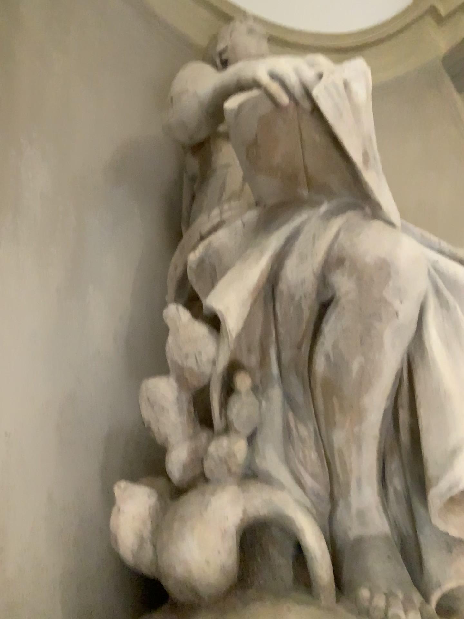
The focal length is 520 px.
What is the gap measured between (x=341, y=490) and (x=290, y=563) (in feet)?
0.83

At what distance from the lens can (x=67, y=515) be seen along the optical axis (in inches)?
65.2

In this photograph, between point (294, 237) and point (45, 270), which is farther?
point (45, 270)

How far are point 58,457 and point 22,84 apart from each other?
140 centimetres

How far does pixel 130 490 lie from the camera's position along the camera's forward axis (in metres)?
1.53

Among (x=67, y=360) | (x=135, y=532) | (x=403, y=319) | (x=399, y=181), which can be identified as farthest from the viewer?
(x=399, y=181)

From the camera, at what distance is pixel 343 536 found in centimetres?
153

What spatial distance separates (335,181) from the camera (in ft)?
5.03

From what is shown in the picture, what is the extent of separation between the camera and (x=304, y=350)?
1.50 metres

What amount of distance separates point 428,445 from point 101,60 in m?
2.42

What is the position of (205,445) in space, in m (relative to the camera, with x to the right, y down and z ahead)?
(-0.08, 0.39, 1.48)

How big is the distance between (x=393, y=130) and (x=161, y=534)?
3412mm

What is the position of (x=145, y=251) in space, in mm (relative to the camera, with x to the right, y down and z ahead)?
(-420, -269, 2477)

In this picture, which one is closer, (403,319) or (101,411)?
(403,319)

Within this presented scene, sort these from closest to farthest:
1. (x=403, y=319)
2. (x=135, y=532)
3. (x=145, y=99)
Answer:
1. (x=403, y=319)
2. (x=135, y=532)
3. (x=145, y=99)

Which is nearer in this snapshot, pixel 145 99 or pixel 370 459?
pixel 370 459

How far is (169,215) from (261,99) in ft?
4.28

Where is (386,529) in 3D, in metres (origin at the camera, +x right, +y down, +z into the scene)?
(0.45, 0.65, 1.52)

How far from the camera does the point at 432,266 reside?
1540 millimetres

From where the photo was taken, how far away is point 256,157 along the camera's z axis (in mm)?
1630

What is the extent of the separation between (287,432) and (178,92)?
136 cm

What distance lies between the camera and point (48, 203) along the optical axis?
78.7 inches

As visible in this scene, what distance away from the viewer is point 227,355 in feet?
4.73
